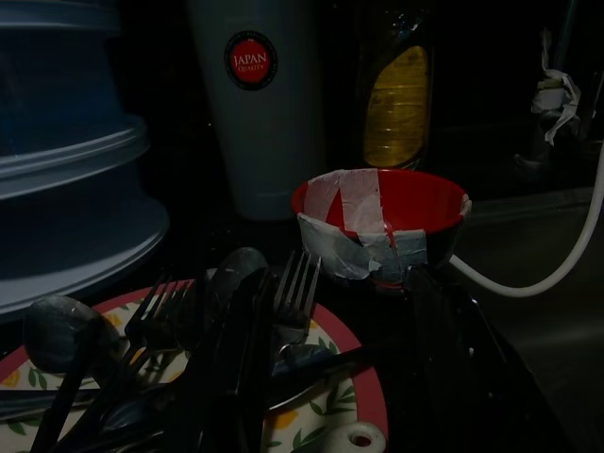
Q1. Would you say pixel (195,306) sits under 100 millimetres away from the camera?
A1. no

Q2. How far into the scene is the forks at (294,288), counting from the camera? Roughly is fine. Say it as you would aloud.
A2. two hundred fifty-one millimetres

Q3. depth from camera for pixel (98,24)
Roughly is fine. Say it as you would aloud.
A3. two hundred ninety-one millimetres

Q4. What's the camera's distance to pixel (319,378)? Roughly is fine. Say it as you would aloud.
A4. one hundred eighty-four millimetres

